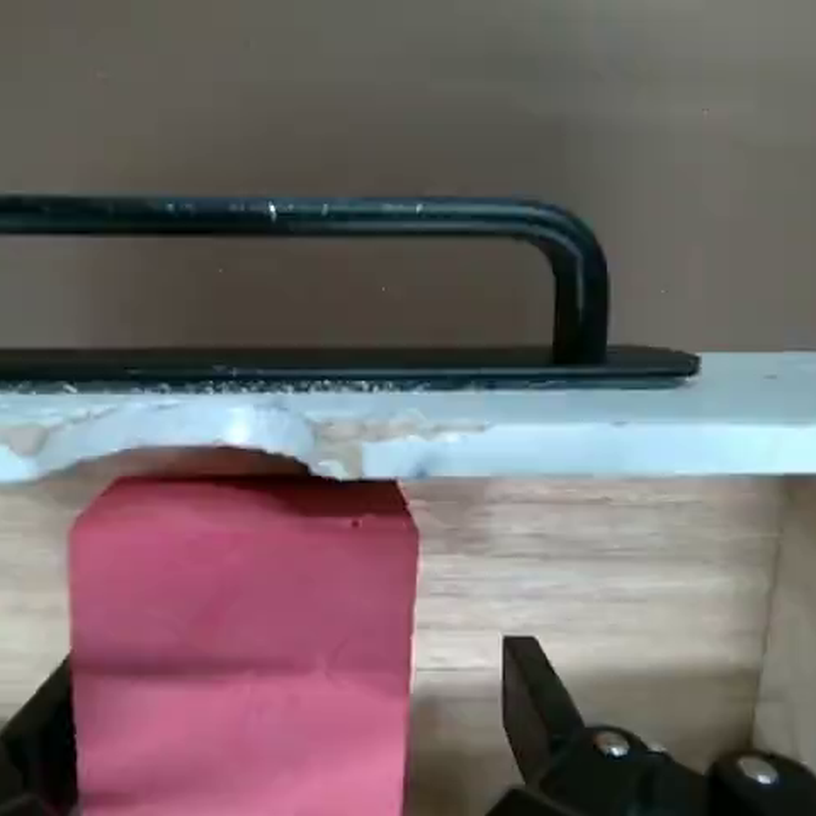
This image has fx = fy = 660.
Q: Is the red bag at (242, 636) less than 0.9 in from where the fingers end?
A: No
